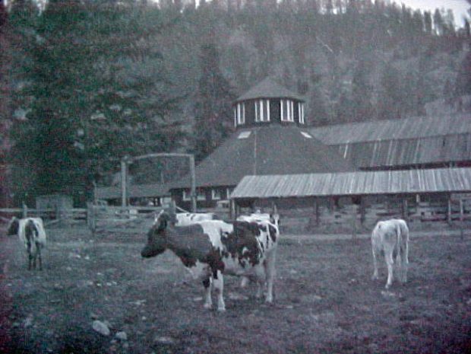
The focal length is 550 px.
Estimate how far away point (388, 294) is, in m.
10.164
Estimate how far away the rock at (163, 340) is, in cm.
712.1
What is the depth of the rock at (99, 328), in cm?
712.9
